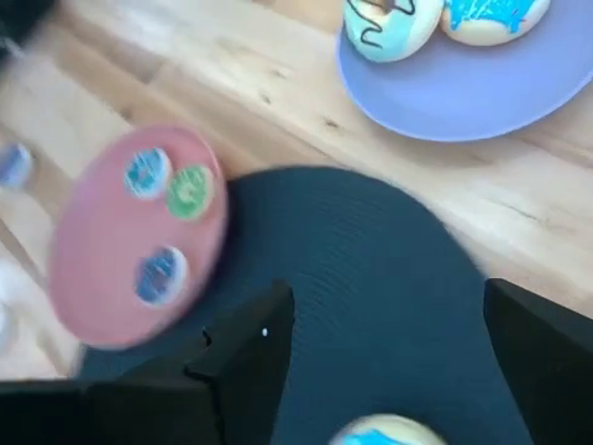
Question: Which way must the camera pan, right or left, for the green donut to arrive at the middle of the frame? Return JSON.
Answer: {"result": "left"}

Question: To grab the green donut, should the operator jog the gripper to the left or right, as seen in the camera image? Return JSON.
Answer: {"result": "left"}

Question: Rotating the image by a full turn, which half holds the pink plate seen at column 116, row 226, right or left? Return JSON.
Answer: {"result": "left"}

